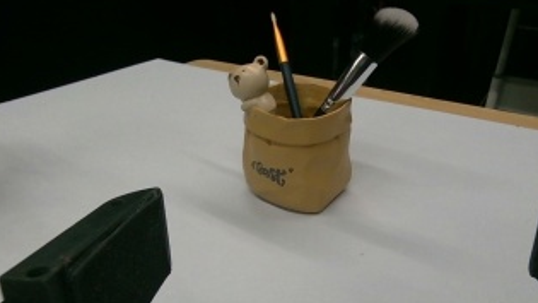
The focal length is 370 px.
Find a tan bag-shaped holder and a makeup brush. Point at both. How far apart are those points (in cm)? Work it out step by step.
Tan bag-shaped holder: pixel (296, 160), depth ≈ 25.1 cm
Makeup brush: pixel (395, 24), depth ≈ 22.9 cm
Difference in the image plane ≈ 10.3 cm
Depth difference = 25.1 - 22.9 = 2.2 cm
Straight-line distance = √(difference in the image plane² + depth difference²) = √(10.3² + 2.2²) = 10.5 cm
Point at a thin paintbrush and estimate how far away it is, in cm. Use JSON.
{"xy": [289, 84], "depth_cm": 28.5}
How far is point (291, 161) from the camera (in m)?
0.252
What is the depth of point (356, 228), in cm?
26.3
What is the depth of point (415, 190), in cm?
30.1
